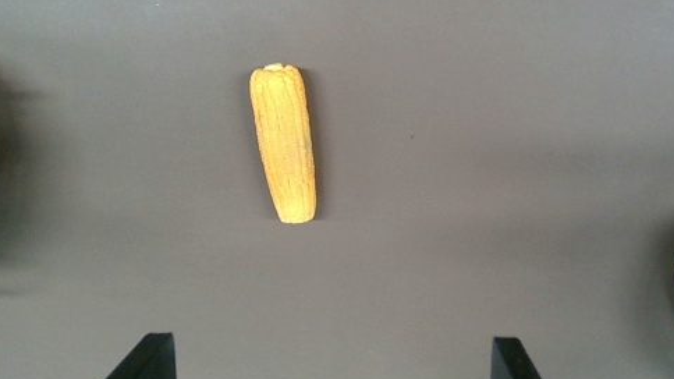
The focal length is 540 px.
In real life, the corn @ column 284, row 142 is about 153 mm long.
The span of the corn @ column 284, row 142 from edge to edge is 50 mm.
Relative to the camera, the corn @ column 284, row 142 sits at a depth of 498 mm.
